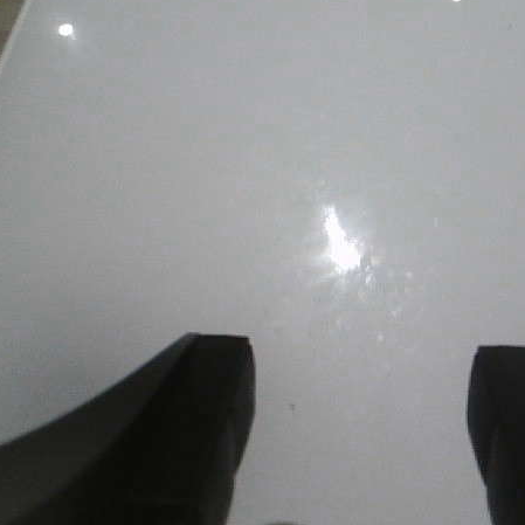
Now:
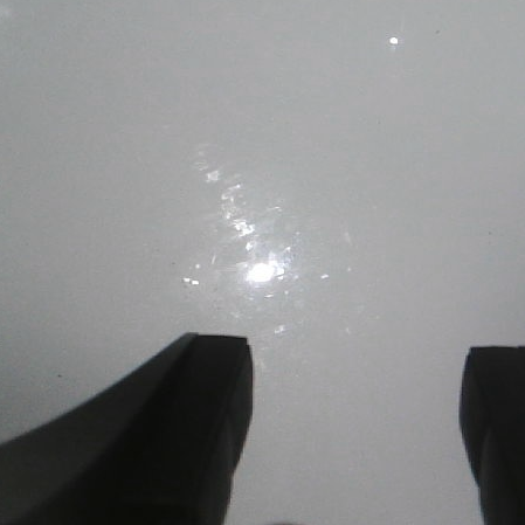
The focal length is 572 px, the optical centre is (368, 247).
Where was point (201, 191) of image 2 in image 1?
[285, 236]
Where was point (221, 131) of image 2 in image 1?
[297, 169]
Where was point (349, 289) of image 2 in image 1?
[443, 326]
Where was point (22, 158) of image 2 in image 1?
[116, 223]
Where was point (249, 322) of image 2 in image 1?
[346, 371]
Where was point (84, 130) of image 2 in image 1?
[169, 186]
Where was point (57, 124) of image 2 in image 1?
[144, 184]
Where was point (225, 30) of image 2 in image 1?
[289, 60]
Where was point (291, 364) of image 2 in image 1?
[393, 413]
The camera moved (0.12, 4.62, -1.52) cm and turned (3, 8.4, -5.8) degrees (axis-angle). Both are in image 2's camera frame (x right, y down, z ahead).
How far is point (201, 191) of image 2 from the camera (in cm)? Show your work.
Same point in image 1: (285, 236)
Lens distortion: small
Without the rotation = (285, 236) rotated by (-3, -8.4, 5.8) degrees = (197, 253)
Disparity in y = 253 - 191 = 62 px
Pixels from centre = 253 - 247 = 6 px
Depth = (focal length × move down - pixels from centre × move ahead) / disparity = (572 × 4.62 - 6 × (-1.52)) / 62 = (2642.64 - (-9.12)) / 62 = 2651.76 / 62 = 42.8 cm
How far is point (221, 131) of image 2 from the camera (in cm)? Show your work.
Same point in image 1: (297, 169)
Lens distortion: small
Without the rotation = (297, 169) rotated by (-3, -8.4, 5.8) degrees = (218, 186)
Disparity in y = 186 - 131 = 55 px
Pixels from centre = 186 - 247 = -61 px
Depth = (focal length × move down - pixels from centre × move ahead) / disparity = (572 × 4.62 - (-61) × (-1.52)) / 55 = (2642.64 - 92.72) / 55 = 2549.92 / 55 = 46.4 cm
